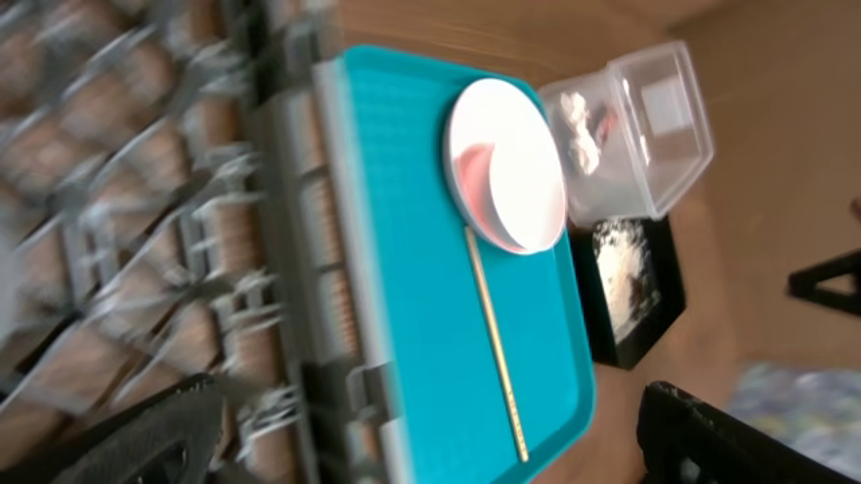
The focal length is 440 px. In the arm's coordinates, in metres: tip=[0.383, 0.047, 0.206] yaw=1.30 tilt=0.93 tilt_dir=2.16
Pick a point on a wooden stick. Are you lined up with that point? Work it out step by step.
Wooden stick: at (471, 235)
Where the gripper would land if it went straight down: (190, 352)
Gap right in the picture ≈ 0.234 m
Gap up in the picture ≈ 0.102 m
Picture right, in the arm's axes = (cos(yaw), sin(yaw)) = (cos(1.30), sin(1.30)) = (0.267, 0.964)
Picture up, in the arm's axes = (-sin(yaw), cos(yaw)) = (-0.964, 0.267)
Move = gap right × picture right + gap up × picture up = 0.234 × (0.267, 0.964) + 0.102 × (-0.964, 0.267) = (-0.036, 0.253) m
New position = tip + move = (0.383, 0.047) + (-0.036, 0.253) = (0.347, 0.300) m
Distance to move = √((-0.036)² + 0.253²) = 0.256 m
Lined up (within 0.02 m)? 0.256 ≥ 0.02, so no
